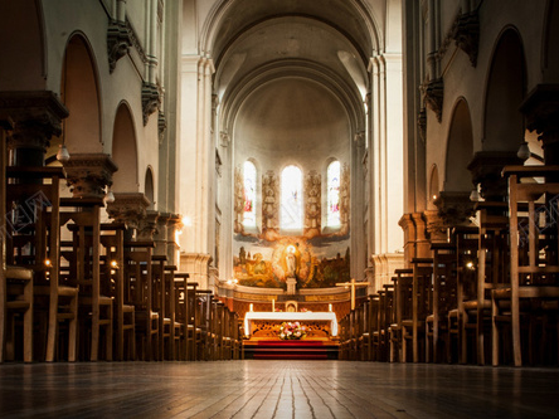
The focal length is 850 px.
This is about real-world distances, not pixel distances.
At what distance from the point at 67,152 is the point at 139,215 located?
3717 millimetres

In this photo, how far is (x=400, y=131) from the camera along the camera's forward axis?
23.0 meters

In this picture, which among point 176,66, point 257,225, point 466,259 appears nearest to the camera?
point 466,259

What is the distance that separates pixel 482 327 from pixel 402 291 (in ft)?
16.0

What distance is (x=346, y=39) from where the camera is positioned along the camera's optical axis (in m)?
28.9

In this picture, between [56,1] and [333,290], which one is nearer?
[56,1]

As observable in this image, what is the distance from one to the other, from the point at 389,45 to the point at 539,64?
53.1ft

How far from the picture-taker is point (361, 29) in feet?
87.4

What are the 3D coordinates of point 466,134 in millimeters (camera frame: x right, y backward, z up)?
(2910, -13236, 1176)

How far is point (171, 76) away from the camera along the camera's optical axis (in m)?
18.5

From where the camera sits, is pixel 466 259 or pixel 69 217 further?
pixel 466 259

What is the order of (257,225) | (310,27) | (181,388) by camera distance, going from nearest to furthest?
(181,388) → (310,27) → (257,225)

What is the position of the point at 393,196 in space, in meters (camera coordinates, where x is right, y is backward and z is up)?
(3.05, -22.79, 0.34)

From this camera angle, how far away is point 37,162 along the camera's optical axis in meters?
9.13

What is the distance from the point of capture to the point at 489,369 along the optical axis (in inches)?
193

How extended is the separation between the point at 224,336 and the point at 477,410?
17.1 meters

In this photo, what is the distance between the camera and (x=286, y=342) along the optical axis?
71.8ft

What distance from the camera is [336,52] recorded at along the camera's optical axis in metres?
31.0

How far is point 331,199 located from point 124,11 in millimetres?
23806

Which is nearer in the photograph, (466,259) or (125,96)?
(466,259)

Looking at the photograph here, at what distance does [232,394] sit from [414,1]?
16.2 metres

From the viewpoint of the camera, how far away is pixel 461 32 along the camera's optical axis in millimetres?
11175

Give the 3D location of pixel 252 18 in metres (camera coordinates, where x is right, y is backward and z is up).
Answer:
(-0.91, -28.76, 6.44)
